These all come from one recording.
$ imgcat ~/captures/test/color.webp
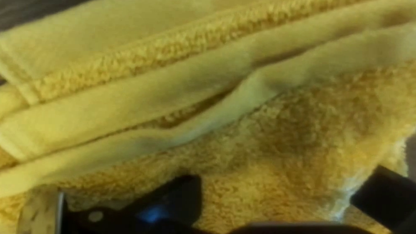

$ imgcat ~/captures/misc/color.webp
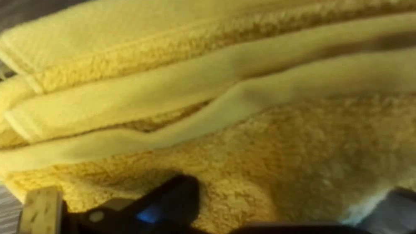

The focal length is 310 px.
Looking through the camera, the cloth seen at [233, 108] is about 118 millimeters away.
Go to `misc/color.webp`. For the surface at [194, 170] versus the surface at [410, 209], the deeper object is the surface at [194, 170].
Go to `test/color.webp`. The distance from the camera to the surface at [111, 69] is 108 millimeters.
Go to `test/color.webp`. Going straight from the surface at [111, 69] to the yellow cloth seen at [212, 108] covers 39 millimeters.
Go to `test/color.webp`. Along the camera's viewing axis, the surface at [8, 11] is 100 millimeters out.
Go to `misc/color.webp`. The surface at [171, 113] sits 121 millimeters from the camera.
